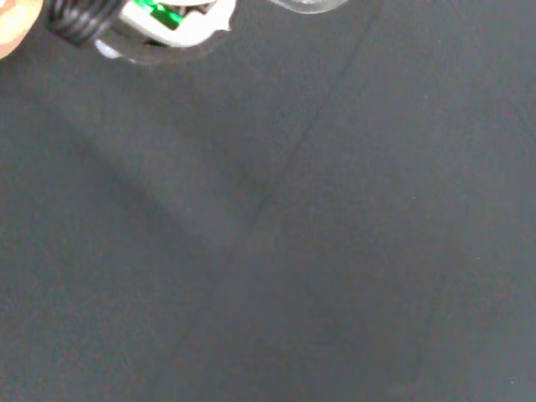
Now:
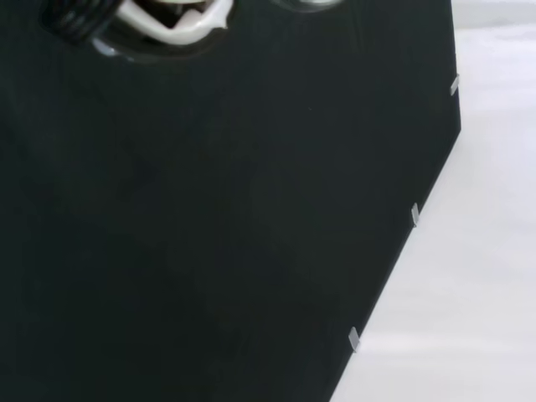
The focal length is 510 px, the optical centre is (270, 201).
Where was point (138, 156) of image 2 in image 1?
[253, 184]
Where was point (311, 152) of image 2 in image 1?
[439, 141]
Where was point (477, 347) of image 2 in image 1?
out of view
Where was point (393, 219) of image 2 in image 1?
out of view
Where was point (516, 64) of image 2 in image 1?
out of view
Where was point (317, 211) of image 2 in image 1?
[468, 204]
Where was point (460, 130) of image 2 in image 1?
out of view
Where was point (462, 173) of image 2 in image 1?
out of view
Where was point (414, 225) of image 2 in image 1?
out of view
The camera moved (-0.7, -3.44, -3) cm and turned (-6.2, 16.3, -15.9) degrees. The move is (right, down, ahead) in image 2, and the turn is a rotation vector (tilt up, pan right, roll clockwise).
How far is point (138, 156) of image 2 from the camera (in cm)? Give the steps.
Match in image 1: (253, 184)
Lens distortion: small
With the camera's turn undone = (253, 184) rotated by (6.2, -16.3, 15.9) degrees = (117, 101)
Shift in y = 101 - 156 = -55 px
Pixels from centre = 101 - 201 = -100 px
Depth = (focal length · move down - pixels from centre · move ahead) / shift = (510 · (-3.44) - (-100) · (-3)) / (-55) = (-1754.4 - 300) / (-55) = -2054.4 / (-55) = 37.4 cm
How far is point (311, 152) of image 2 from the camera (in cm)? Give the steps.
Match in image 1: (439, 141)
Lens distortion: small
With the camera's turn undone = (439, 141) rotated by (6.2, -16.3, 15.9) degrees = (308, 117)
Shift in y = 117 - 152 = -35 px
Pixels from centre = 117 - 201 = -84 px
Depth = (focal length · move down - pixels from centre · move ahead) / shift = (510 · (-3.44) - (-84) · (-3)) / (-35) = (-1754.4 - 252) / (-35) = -2006.4 / (-35) = 57.3 cm
